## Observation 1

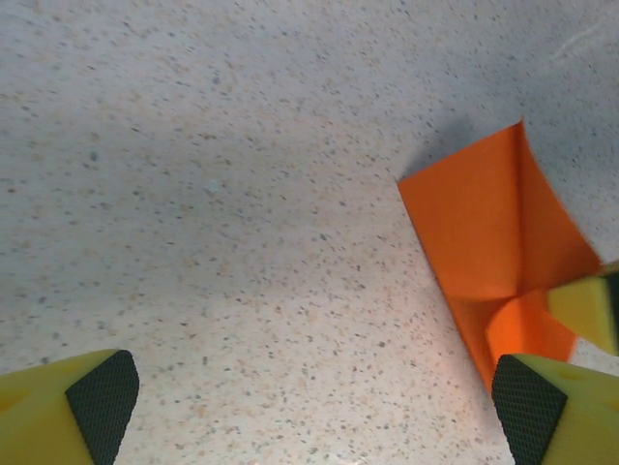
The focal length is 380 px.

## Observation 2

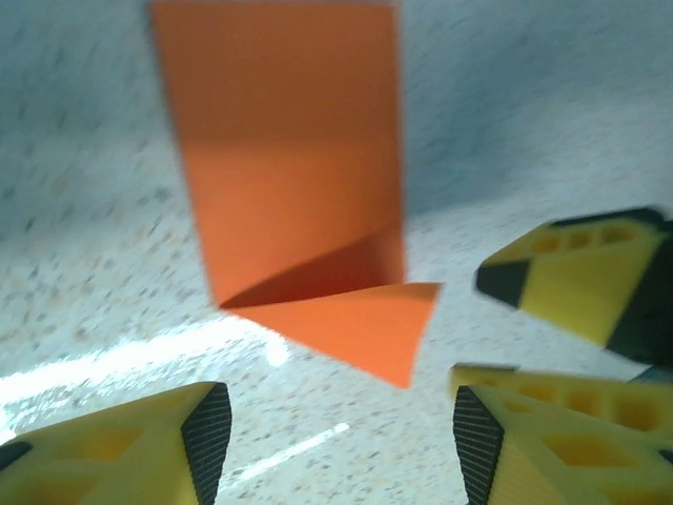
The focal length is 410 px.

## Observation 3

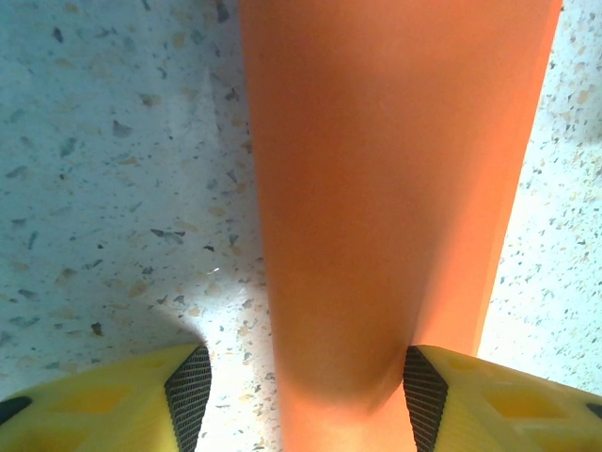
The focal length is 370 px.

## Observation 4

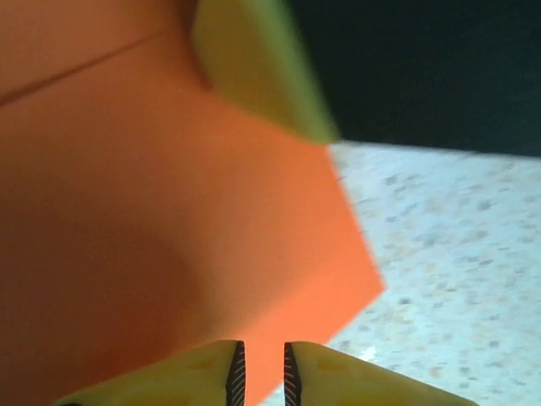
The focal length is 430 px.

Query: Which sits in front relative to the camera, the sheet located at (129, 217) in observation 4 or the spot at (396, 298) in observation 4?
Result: the sheet located at (129, 217) in observation 4
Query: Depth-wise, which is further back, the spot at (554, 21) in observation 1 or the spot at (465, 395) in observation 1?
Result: the spot at (554, 21) in observation 1
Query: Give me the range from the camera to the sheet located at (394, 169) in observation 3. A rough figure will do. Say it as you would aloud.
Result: three inches
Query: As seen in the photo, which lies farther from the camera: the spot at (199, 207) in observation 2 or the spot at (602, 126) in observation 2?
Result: the spot at (602, 126) in observation 2
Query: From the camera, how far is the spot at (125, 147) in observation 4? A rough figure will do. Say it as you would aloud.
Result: three inches
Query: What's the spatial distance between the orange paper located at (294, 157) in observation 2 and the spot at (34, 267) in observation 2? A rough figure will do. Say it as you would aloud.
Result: four inches
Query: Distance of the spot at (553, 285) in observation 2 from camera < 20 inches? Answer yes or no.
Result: yes
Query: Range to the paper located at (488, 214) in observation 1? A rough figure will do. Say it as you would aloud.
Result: nine inches
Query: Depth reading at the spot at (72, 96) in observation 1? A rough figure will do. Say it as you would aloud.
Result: eight inches
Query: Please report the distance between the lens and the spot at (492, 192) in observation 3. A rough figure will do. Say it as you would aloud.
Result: four inches
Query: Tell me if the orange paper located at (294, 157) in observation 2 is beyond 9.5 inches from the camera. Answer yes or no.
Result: no
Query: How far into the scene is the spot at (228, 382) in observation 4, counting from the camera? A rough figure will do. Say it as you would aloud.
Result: three inches
